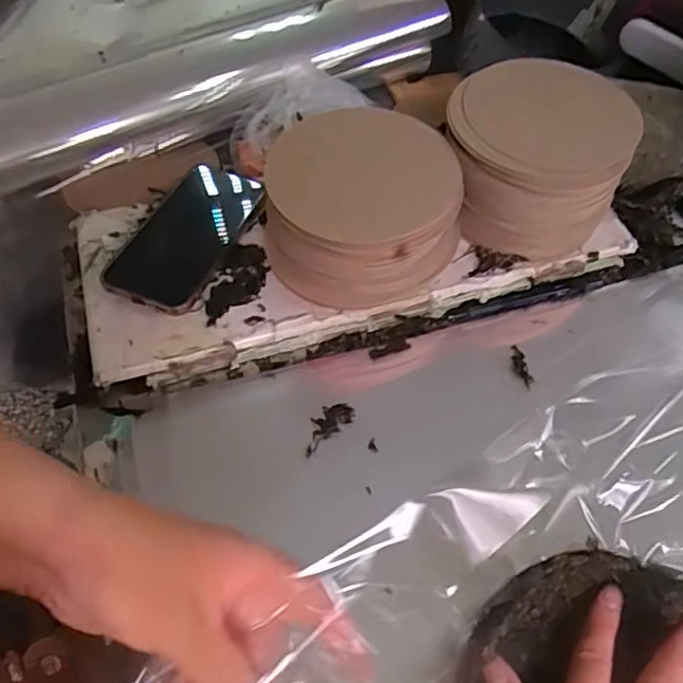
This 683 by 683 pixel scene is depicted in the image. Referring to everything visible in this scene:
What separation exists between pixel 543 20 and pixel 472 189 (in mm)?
489

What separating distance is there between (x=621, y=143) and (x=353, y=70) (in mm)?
385

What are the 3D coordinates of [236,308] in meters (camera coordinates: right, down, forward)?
(-0.082, -0.026, 0.490)

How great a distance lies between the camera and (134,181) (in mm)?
698

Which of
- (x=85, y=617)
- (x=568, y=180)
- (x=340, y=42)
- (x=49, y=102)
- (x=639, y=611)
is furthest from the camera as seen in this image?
(x=340, y=42)

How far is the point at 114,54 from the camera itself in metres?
0.68

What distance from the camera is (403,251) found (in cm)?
43.9

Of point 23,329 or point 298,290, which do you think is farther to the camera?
point 23,329

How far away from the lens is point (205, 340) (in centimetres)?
47.6

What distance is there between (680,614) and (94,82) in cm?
70.0

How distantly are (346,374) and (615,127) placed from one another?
28.1 cm

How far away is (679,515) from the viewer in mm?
348

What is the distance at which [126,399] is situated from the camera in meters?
0.48

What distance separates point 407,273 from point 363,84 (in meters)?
0.41

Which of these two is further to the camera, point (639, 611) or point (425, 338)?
point (425, 338)

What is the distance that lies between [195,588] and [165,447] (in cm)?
22.6

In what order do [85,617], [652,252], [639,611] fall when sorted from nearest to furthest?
[85,617] → [639,611] → [652,252]

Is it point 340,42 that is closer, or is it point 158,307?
point 158,307

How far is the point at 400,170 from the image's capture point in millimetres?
517

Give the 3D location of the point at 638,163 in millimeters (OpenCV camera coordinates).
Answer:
(260, -156, 551)

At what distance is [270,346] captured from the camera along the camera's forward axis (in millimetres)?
489

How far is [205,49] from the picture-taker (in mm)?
716

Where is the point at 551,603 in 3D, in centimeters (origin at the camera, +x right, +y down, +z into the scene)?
(11.4, 14.2, 34.0)
